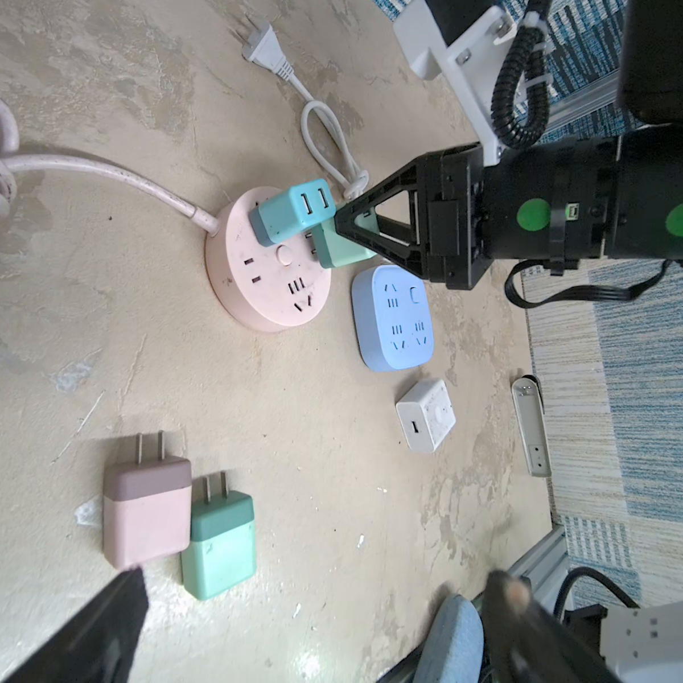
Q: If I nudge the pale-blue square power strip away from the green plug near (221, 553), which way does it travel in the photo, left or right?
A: Right.
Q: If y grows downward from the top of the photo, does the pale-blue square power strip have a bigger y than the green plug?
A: No.
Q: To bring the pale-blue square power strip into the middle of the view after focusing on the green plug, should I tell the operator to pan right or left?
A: Right.
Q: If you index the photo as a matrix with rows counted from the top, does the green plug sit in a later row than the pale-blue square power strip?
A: Yes.
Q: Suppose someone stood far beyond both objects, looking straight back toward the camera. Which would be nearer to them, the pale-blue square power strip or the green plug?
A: The pale-blue square power strip.
